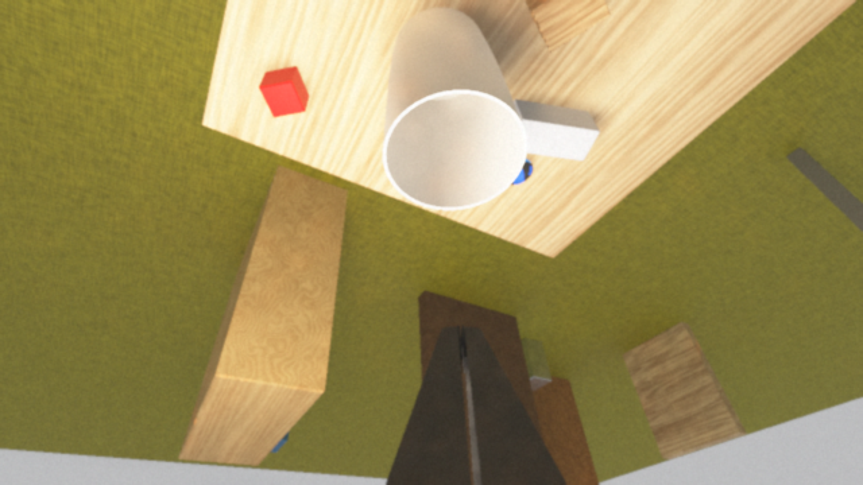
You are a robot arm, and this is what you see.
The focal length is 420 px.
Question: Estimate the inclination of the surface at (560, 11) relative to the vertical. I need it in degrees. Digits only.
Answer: 90

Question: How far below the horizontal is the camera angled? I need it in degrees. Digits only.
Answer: 42

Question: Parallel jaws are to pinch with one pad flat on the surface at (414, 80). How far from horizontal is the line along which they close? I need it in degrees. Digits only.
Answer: 1

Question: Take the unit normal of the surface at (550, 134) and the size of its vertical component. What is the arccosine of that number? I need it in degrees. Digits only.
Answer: 0

